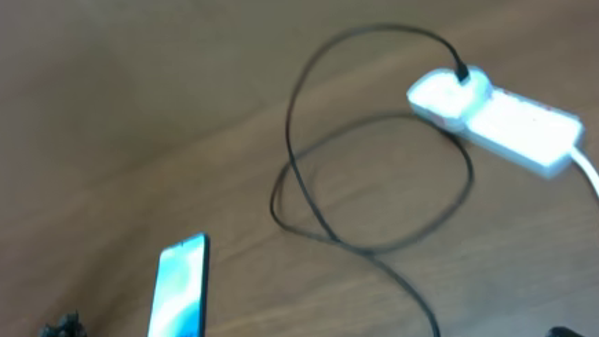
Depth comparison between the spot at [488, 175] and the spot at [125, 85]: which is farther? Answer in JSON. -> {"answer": "spot at [125, 85]"}
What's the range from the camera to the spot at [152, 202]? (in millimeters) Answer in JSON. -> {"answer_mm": 720}
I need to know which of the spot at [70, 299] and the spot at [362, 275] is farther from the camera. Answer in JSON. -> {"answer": "spot at [70, 299]"}
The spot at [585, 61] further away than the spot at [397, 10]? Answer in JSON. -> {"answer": false}
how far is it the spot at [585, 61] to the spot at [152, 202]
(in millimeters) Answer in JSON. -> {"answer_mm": 630}
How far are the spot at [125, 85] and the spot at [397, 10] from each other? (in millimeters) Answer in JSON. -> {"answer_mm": 433}
